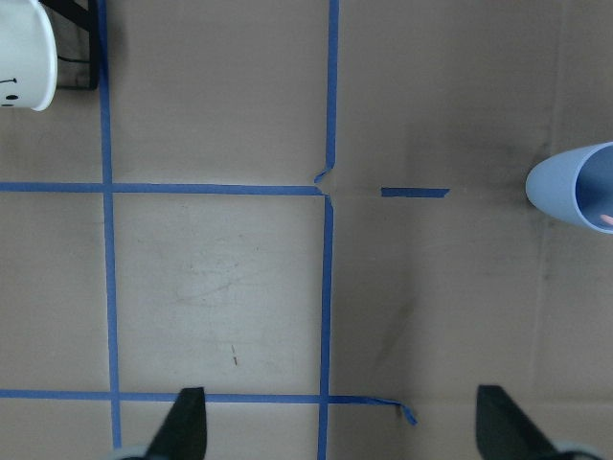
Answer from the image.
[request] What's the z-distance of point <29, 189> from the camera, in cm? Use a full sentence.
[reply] The distance between the lens and point <29, 189> is 47.5 cm.
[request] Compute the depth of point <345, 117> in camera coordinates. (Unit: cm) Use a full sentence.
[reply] Relative to the camera, point <345, 117> sits at a depth of 46.8 cm.
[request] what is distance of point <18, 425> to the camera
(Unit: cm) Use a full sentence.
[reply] The z-distance from the camera to point <18, 425> is 50.9 cm.
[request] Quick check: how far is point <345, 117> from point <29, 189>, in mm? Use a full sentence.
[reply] In the real scene, point <345, 117> and point <29, 189> are separated by 347 mm, point to point.
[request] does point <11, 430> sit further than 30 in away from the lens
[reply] No.
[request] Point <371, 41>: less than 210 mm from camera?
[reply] No.
